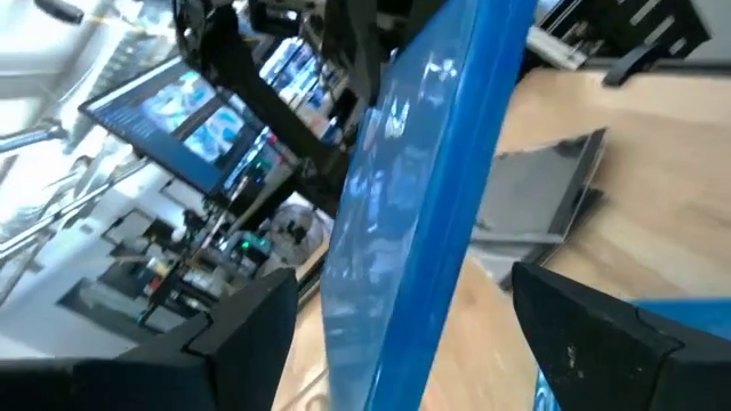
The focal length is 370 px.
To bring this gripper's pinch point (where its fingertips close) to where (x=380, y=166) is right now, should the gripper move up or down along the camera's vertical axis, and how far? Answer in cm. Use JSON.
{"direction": "up", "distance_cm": 3.7}

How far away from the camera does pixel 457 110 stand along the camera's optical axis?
0.285ft

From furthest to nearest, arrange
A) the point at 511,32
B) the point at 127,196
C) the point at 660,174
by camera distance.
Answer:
the point at 127,196
the point at 660,174
the point at 511,32

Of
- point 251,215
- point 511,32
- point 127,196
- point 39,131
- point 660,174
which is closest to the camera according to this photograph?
point 511,32

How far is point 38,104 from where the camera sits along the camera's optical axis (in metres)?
3.702

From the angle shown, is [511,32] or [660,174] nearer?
[511,32]

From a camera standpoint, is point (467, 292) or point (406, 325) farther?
point (467, 292)

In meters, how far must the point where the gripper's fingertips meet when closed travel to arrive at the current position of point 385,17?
0.206

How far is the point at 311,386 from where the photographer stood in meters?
0.503

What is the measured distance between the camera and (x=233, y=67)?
513mm

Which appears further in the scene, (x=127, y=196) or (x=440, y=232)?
(x=127, y=196)

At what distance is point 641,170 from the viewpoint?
0.309 metres

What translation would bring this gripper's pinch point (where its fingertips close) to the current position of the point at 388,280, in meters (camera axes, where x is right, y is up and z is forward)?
(-0.004, 0.000, -0.006)

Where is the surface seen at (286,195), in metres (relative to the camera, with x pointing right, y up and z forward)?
(-0.253, 0.045, 1.134)

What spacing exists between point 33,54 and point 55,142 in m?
0.952

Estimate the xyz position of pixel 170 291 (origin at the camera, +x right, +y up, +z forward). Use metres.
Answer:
(-2.194, -0.902, 4.076)

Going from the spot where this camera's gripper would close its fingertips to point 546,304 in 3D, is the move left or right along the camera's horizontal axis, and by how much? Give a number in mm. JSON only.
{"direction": "right", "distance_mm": 33}

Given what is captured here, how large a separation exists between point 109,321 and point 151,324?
40.7cm

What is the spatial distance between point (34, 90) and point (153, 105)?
3.643 m

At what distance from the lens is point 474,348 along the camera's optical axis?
0.329m

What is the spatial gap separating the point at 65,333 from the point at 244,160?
3867 mm

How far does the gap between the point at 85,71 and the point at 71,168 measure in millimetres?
1084

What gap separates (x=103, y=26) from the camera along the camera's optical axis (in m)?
3.611

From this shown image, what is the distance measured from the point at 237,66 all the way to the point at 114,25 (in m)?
4.210

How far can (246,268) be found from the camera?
4464 mm

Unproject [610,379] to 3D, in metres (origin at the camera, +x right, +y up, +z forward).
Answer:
(0.046, -0.032, 0.070)

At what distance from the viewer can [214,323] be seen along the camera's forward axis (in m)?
0.070
